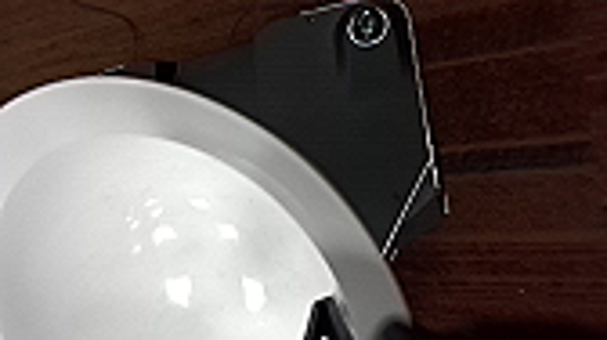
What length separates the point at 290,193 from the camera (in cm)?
12.2

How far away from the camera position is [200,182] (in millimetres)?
148

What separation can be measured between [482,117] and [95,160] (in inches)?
25.49

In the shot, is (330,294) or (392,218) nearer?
(330,294)

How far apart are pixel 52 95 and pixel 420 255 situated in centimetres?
64.0

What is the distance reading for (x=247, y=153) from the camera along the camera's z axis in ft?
0.413

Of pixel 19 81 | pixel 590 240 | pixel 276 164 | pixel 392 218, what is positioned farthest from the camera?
pixel 19 81

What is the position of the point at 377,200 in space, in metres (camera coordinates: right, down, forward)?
(0.089, 0.037, 0.388)

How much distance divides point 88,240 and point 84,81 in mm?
72

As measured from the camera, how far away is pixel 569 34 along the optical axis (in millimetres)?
584

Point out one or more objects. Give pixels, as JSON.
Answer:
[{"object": "white bowl", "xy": [171, 226]}]

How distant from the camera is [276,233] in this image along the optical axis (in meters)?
0.140

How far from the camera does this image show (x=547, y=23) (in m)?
0.596

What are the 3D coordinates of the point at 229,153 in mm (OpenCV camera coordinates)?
(-29, -7, 131)

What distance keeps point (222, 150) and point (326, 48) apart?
0.350m

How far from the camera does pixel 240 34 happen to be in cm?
79.0

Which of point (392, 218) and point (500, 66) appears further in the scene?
point (500, 66)

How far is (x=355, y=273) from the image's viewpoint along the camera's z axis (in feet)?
0.381
